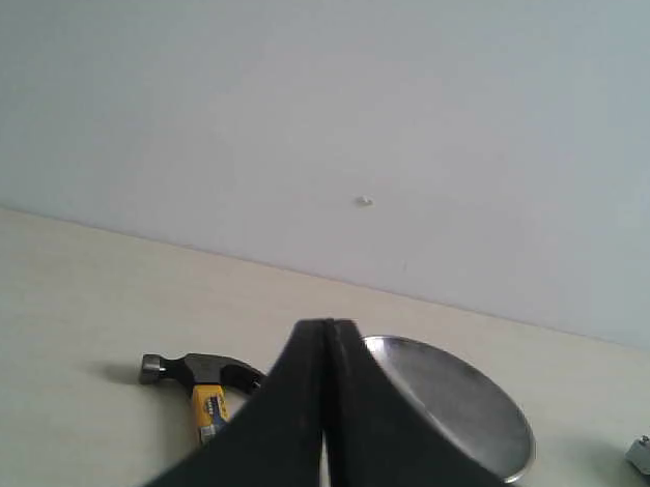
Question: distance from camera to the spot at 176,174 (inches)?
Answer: 26.0 inches

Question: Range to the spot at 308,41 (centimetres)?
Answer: 60.1 centimetres

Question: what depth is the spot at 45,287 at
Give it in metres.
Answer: 0.517 metres

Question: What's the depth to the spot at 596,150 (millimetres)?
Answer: 673 millimetres

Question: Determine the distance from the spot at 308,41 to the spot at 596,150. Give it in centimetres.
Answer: 40.1 centimetres

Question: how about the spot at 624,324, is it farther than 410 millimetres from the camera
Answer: yes

